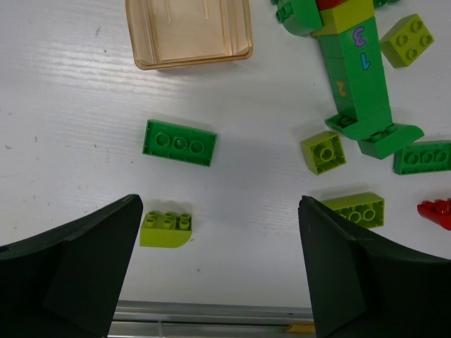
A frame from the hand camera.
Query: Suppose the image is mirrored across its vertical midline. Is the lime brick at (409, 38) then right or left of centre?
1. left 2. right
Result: 1
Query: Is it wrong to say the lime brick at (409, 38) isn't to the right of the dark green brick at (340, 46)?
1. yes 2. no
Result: 1
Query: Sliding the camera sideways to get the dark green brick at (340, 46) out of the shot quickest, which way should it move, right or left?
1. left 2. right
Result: 1
